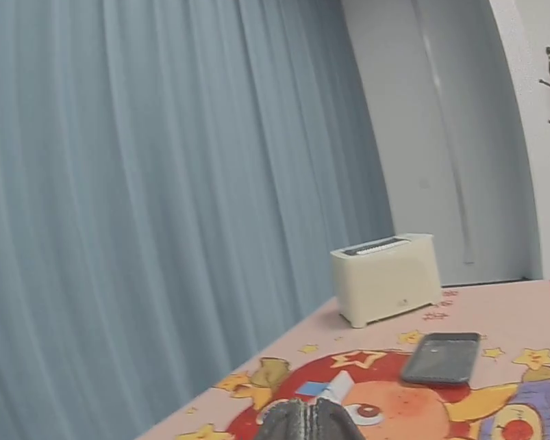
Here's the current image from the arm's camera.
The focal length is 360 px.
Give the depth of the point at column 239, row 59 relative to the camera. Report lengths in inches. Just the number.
63.7
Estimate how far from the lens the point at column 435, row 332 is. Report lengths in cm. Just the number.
61.0
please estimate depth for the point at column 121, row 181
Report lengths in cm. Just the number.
104.7
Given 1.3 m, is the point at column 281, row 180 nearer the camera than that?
nope
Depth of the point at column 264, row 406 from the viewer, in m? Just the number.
0.502
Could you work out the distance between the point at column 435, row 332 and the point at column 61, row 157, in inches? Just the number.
39.8
